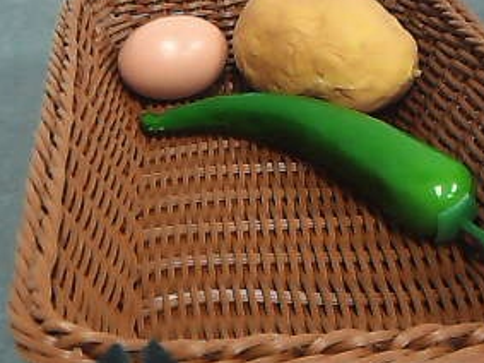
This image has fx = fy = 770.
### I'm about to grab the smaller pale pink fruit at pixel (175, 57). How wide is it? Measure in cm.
Approx. 5.6 cm.

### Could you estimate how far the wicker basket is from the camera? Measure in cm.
Approx. 26.5 cm.

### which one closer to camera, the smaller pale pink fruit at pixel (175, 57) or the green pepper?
The green pepper.

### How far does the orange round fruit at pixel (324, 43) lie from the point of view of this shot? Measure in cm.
Approx. 35.9 cm.

